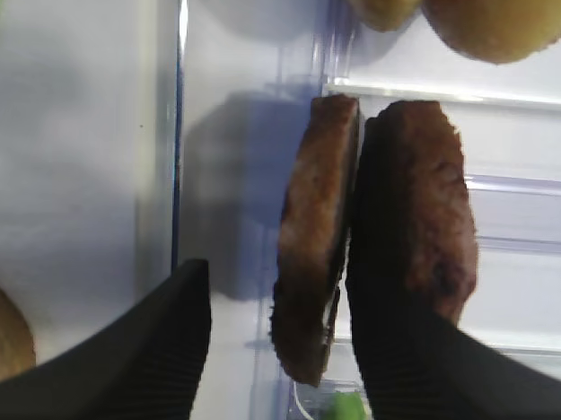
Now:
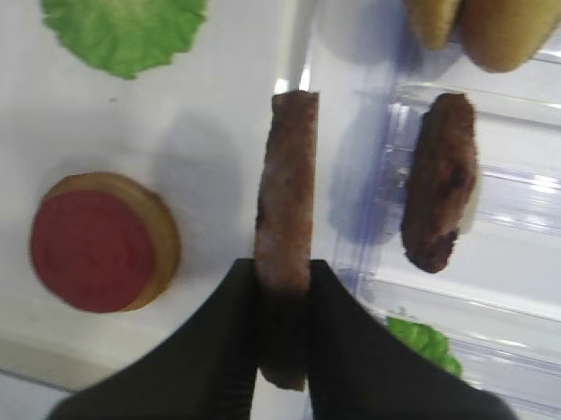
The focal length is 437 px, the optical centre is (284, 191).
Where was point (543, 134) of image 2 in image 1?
[530, 124]
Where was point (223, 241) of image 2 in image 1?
[102, 318]
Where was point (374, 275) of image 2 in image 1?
hidden
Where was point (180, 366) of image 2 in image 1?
on the gripper
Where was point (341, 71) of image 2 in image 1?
[240, 55]
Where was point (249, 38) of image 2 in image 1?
[82, 11]
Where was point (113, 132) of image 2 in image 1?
out of view
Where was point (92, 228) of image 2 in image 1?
out of view
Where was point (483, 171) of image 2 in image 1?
hidden
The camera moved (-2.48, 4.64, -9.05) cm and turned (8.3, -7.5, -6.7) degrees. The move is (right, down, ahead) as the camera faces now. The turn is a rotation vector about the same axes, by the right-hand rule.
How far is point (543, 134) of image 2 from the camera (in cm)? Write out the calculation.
In image 1: (530, 124)
Lens distortion: small
With the camera's turn undone = (530, 124) rotated by (-8.3, 7.5, 6.7) degrees = (613, 220)
Shift in y = 220 - 134 = 86 px
Pixels from centre = 220 - 191 = 29 px
Depth = (focal length * move down - pixels from centre * move ahead) / shift = (437 * 4.64 - 29 * (-9.05)) / 86 = (2027.68 - (-262.45)) / 86 = 2290.13 / 86 = 26.6 cm
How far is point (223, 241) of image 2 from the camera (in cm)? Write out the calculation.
In image 1: (102, 318)
Lens distortion: small
With the camera's turn undone = (102, 318) rotated by (-8.3, 7.5, 6.7) degrees = (142, 363)
Shift in y = 363 - 241 = 122 px
Pixels from centre = 363 - 191 = 172 px
Depth = (focal length * move down - pixels from centre * move ahead) / shift = (437 * 4.64 - 172 * (-9.05)) / 122 = (2027.68 - (-1556.6)) / 122 = 3584.28 / 122 = 29.4 cm
